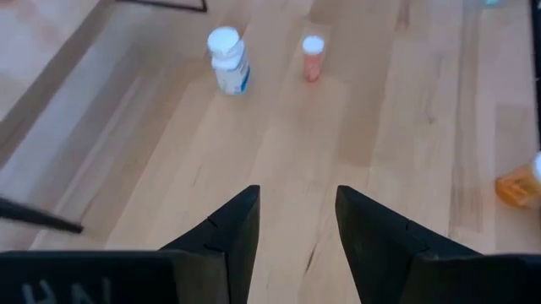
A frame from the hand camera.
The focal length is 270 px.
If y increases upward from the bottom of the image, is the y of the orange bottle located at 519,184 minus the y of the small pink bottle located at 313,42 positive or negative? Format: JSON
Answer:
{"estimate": "negative"}
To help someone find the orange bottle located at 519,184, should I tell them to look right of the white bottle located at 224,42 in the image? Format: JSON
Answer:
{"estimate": "yes"}
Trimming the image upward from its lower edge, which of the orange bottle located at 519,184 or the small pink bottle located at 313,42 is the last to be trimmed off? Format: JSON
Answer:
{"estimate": "the small pink bottle"}
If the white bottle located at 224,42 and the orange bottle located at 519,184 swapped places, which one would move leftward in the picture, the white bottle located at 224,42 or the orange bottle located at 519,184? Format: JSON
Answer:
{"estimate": "the orange bottle"}
